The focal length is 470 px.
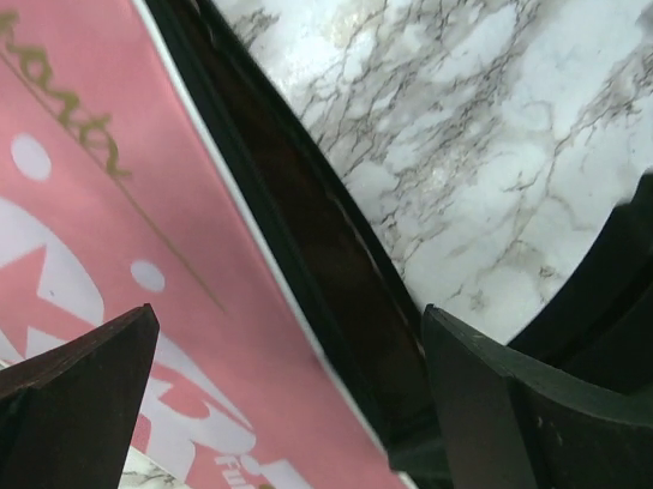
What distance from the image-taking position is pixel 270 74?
285mm

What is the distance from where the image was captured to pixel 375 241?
31.9cm

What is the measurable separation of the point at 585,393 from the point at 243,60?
25.8 centimetres

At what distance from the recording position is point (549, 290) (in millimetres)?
362

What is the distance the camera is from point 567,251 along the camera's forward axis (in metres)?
0.362

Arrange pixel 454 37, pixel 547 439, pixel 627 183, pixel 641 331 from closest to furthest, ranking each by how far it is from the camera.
pixel 547 439 < pixel 641 331 < pixel 454 37 < pixel 627 183

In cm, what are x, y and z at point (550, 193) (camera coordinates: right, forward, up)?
(16.4, 35.2, 3.7)

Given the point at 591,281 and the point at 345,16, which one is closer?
the point at 591,281

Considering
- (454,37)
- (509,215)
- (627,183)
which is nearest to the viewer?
(454,37)

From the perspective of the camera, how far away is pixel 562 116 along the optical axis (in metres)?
0.346

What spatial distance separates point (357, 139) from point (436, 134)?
0.185 feet

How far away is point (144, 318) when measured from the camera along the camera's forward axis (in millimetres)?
137

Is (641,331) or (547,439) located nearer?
(547,439)

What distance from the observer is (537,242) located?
354 millimetres

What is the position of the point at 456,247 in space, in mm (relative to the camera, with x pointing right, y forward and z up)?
(92, 336, -2)

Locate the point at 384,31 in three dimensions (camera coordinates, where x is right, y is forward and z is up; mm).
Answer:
(37, 301, 134)

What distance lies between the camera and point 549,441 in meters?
0.072

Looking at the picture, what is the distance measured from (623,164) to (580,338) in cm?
29.2

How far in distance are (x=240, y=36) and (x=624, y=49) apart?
28.0cm

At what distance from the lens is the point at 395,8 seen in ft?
0.989

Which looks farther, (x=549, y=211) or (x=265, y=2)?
(x=549, y=211)

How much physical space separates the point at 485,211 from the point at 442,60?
107mm

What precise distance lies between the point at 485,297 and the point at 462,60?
166 mm
